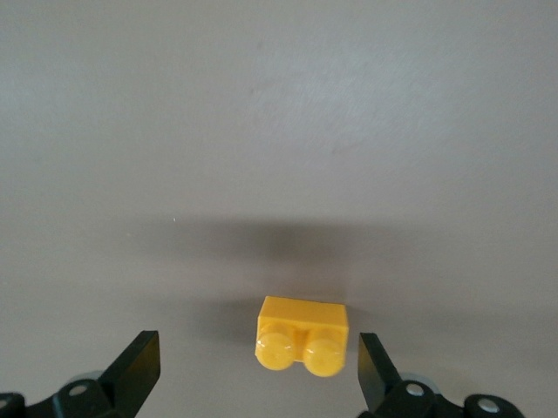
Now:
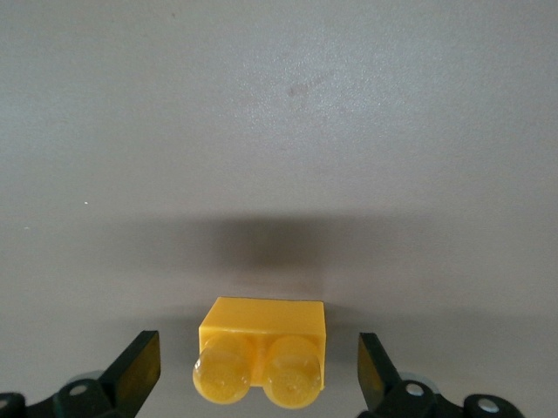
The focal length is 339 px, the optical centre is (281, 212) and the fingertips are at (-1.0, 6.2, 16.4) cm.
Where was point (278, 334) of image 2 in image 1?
[313, 325]
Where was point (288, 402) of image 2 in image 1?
[320, 372]
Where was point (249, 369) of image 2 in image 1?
[294, 349]
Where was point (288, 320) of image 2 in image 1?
[319, 315]
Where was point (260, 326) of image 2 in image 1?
[300, 319]
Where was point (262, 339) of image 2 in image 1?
[302, 328]
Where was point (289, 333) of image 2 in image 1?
[321, 325]
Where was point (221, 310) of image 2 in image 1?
[271, 305]
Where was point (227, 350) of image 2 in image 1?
[279, 334]
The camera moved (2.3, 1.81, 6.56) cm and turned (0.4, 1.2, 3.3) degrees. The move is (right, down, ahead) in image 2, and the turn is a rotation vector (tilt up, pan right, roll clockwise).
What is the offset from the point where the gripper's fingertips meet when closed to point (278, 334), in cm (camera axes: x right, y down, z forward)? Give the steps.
Same point in image 1: (313, 325)
Lens distortion: small
Corrected for the turn = (313, 325) rotated by (-0.4, -1.2, -3.3) degrees = (312, 326)
Disparity in x = 312 - 278 = 34 px
Pixels from centre = 312 - 281 = 31 px
Depth = (focal length · move right - pixels from centre · move ahead) / disparity = (339 · 2.3 - 31 · 6.56) / 34 = (779.7 - 203.36) / 34 = 576.34 / 34 = 17.0 cm
Right of the camera = (x - centre x) · depth / focal length = (278 - 281) · 17.0 / 339 = -0.2 cm
Down from the camera = (y - centre y) · depth / focal length = (334 - 212) · 17.0 / 339 = 6.1 cm
Offset = (right, down, depth) - fingertips = (-0.2, 6.1, 17.0) - (-1.0, 6.2, 16.4) = (0.8, -0.1, 0.6) cm
Would the fingertips close on that exact spot? maybe
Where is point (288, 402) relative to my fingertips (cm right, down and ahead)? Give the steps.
Same point in image 1: (320, 372)
Lens distortion: small
Corrected for the turn = (320, 372) rotated by (-0.4, -1.2, -3.3) degrees = (322, 372)
Disparity in x = 322 - 288 = 34 px
Pixels from centre = 322 - 281 = 41 px
Depth = (focal length · move right - pixels from centre · move ahead) / disparity = (339 · 2.3 - 41 · 6.56) / 34 = (779.7 - 268.96) / 34 = 510.74 / 34 = 15.0 cm
Right of the camera = (x - centre x) · depth / focal length = (288 - 281) · 15.0 / 339 = 0.3 cm
Down from the camera = (y - centre y) · depth / focal length = (402 - 212) · 15.0 / 339 = 8.4 cm
Offset = (right, down, depth) - fingertips = (0.3, 8.4, 15.0) - (-1.0, 6.2, 16.4) = (1.3, 2.2, -1.4) cm
Would the fingertips close on that exact spot? no
